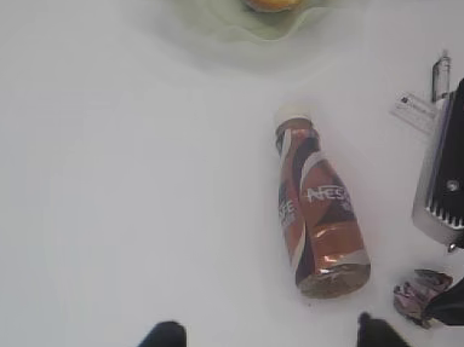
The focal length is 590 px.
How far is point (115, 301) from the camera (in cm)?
47.0
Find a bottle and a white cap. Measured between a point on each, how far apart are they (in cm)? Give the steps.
Bottle: at (327, 255), depth ≈ 42.1 cm
White cap: at (296, 110), depth ≈ 50.4 cm
Offset in the image plane ≈ 11.8 cm
Depth offset = 50.4 - 42.1 = 8.3 cm
Straight-line distance = √(offset in the image plane² + depth offset²) = √(11.8² + 8.3²) = 14.4 cm
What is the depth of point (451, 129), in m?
0.280
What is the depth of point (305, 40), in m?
0.589
